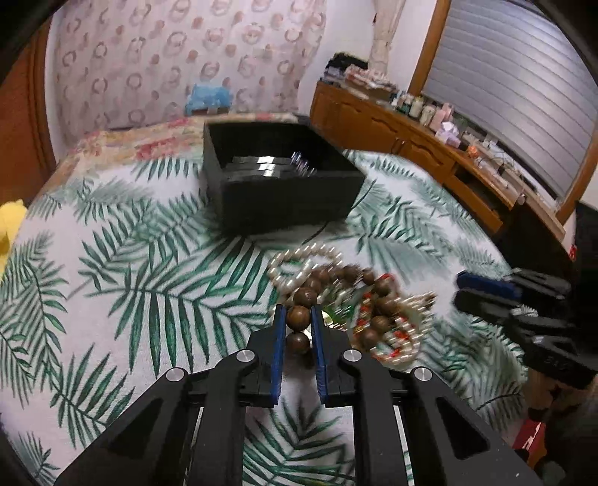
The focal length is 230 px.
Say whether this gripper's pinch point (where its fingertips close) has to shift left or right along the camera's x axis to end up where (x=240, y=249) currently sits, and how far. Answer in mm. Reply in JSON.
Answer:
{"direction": "left", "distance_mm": 46}

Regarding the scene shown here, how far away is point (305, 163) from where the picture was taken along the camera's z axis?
0.807ft

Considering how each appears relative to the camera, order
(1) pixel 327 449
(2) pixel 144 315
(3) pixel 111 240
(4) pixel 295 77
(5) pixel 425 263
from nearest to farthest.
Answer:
(1) pixel 327 449 → (2) pixel 144 315 → (3) pixel 111 240 → (5) pixel 425 263 → (4) pixel 295 77

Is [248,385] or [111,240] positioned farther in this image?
[111,240]

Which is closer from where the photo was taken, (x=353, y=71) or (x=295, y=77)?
(x=353, y=71)

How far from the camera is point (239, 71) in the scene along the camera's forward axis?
142.1 cm

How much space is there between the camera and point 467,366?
148 mm

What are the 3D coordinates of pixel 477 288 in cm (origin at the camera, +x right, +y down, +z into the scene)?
(14.2, 2.7, 14.0)

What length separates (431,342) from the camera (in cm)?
16.0

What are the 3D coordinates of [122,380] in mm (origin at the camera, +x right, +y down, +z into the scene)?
(-108, 77, 93)

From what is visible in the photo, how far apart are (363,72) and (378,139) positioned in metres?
0.594

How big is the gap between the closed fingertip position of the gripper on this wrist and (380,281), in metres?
0.068

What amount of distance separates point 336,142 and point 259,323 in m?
1.955

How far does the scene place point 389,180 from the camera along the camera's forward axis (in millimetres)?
329

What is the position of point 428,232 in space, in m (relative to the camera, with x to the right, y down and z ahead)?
(0.166, -0.028, 0.261)

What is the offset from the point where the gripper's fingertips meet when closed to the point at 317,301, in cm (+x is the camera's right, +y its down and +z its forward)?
(1.2, -0.5, 1.2)

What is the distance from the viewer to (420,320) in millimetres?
161

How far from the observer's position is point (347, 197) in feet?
0.674

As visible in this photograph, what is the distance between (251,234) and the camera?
0.623 feet

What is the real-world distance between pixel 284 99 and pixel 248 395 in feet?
7.353

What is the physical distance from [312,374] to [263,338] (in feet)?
0.189

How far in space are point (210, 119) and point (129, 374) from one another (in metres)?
1.333

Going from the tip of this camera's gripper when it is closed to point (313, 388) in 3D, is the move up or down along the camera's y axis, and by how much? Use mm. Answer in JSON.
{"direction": "down", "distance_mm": 47}

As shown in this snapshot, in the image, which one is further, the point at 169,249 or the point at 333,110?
the point at 333,110

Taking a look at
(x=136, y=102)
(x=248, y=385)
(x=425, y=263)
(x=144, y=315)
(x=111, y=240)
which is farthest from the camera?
(x=136, y=102)

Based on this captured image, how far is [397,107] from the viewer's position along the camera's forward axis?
4.487 feet

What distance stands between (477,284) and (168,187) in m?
0.303
